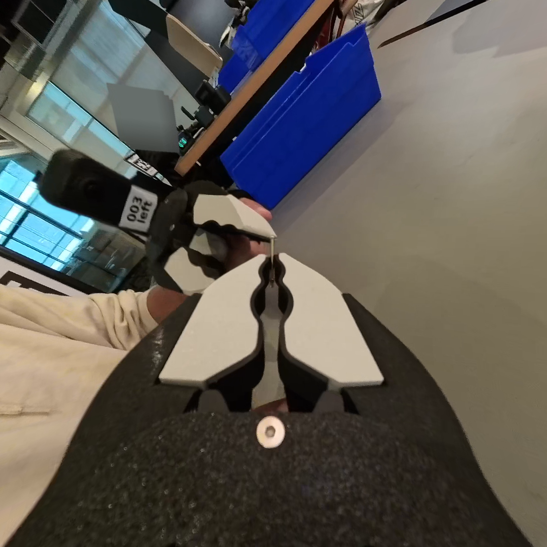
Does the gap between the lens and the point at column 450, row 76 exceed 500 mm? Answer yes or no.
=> No
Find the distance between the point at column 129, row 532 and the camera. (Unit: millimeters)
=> Approx. 37 mm
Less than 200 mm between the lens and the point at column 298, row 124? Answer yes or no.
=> No
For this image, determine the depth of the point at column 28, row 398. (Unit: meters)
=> Approx. 0.246 m
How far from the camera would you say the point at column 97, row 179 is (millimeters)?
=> Approx. 178 mm
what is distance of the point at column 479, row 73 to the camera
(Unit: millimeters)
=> Approx. 267 mm
